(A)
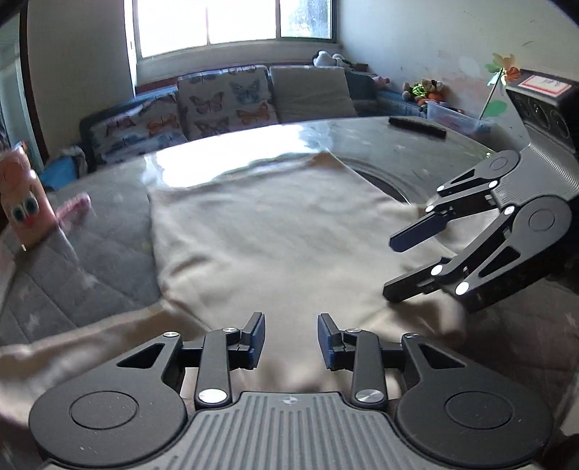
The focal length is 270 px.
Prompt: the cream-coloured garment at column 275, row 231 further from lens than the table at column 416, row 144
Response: no

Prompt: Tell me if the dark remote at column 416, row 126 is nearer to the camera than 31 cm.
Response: no

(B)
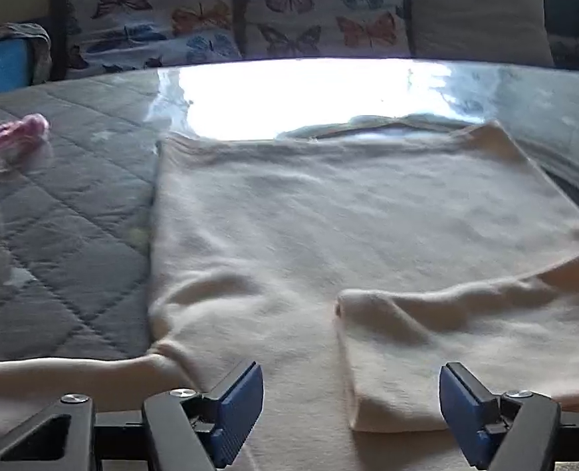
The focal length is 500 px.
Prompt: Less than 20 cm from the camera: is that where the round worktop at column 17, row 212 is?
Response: no

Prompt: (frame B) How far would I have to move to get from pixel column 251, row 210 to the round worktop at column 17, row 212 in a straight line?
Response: The distance is about 16.9 cm.

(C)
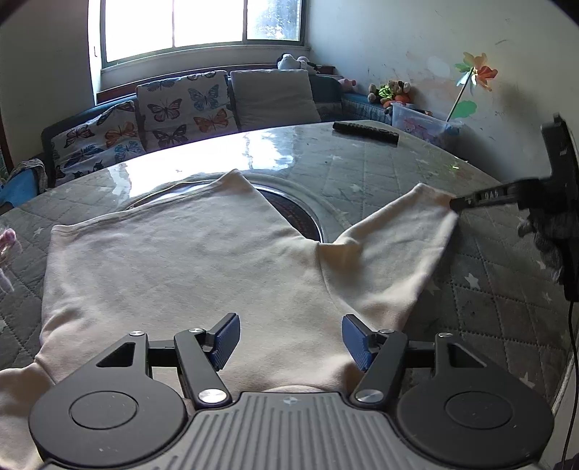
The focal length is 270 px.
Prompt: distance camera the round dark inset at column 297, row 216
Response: About 31.3 cm from the camera.

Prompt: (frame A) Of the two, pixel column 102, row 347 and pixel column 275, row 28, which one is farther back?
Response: Farther: pixel column 275, row 28

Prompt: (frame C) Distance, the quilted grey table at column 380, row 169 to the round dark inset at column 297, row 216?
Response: Around 21.4 cm, point to point.

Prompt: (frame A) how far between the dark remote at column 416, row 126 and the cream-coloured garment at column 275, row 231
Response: Looks like 56.8 cm.

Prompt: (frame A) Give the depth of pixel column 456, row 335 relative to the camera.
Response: I'd say 15.5 cm.

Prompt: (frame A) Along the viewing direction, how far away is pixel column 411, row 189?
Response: That's 35.2 cm.

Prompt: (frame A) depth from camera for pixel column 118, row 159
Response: The depth is 125.9 cm.

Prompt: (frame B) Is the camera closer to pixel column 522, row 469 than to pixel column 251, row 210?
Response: yes

